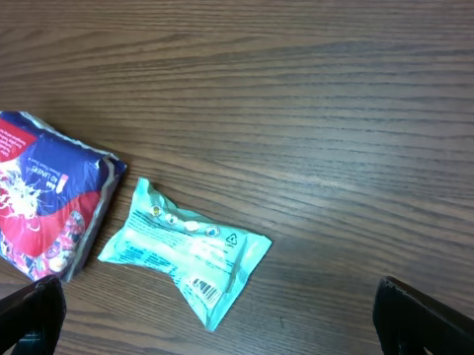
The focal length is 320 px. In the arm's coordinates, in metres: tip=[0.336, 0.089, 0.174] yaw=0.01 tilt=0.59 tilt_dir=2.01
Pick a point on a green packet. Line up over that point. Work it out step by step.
Green packet: at (171, 241)
Spot straight below the gripper: (277, 239)
Offset right in the image ≈ -0.083 m
Offset up in the image ≈ -0.002 m
Image right, in the arm's axes = (cos(yaw), sin(yaw)) = (cos(0.01), sin(0.01)) = (1.000, 0.010)
Image up, in the arm's axes = (-sin(yaw), cos(yaw)) = (-0.010, 1.000)
Move = offset right × image right + offset up × image up = -0.083 × (1.000, 0.010) + (-0.002) × (-0.010, 1.000) = (-0.083, -0.003) m
Goal = tip + move = (0.336, 0.089) + (-0.083, -0.003) = (0.253, 0.086) m
Length of the move = √((-0.083)² + (-0.003)²) = 0.083 m
Lined up to begin with (within 0.02 m)? 0.083 ≥ 0.02, so no
